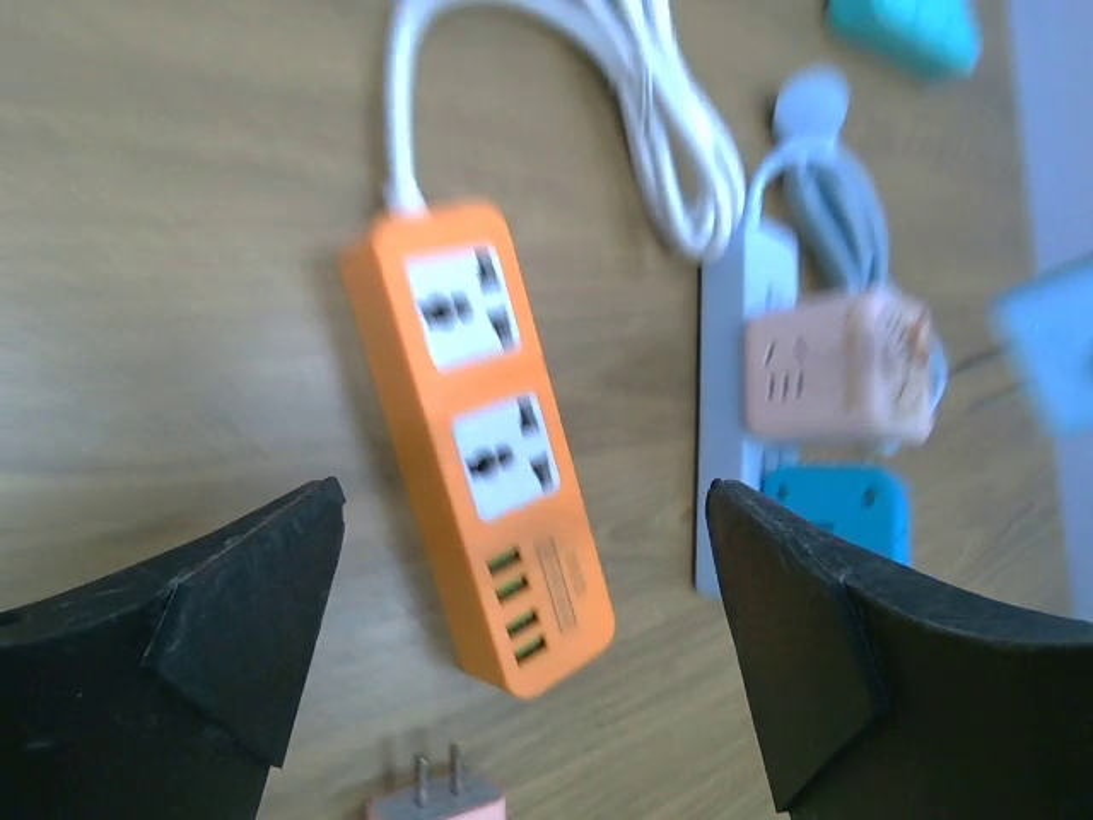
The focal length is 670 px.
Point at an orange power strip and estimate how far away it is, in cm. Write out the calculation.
Location: (434, 286)
Edge pixels: (416, 218), (552, 684)
Apparent size = sqrt((552 - 416)^2 + (684 - 218)^2) = 485 px
Physical size ≈ 15.6 cm
Distance = focal length * physical size / apparent size = 670 * 15.6 / 485 = 21.6 cm
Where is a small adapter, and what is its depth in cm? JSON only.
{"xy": [456, 795], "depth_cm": 21.7}
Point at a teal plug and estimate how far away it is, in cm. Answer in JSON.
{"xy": [931, 38], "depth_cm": 43.1}
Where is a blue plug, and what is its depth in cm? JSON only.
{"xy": [859, 503], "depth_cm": 26.2}
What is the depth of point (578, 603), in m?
0.230
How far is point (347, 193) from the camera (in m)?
0.222
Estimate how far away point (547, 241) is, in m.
0.271
